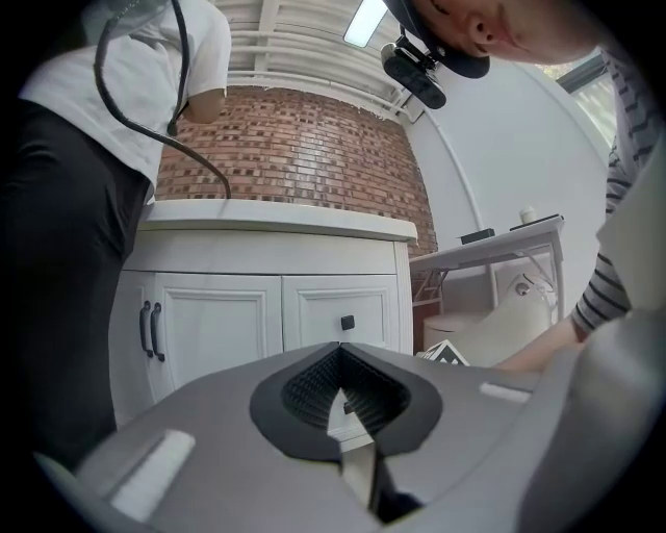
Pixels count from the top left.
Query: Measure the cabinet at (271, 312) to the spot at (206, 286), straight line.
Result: 14.4 cm
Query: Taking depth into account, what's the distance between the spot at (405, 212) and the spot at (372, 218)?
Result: 91.5 cm
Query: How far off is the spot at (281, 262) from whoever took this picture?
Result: 32.3 cm
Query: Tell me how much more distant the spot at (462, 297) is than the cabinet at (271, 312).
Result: 63.8 cm
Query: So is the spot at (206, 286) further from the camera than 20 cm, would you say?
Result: Yes
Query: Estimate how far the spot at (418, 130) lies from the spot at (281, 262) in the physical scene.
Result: 190.0 cm
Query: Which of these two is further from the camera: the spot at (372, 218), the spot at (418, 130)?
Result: The spot at (418, 130)
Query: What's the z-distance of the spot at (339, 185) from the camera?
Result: 96.1 cm
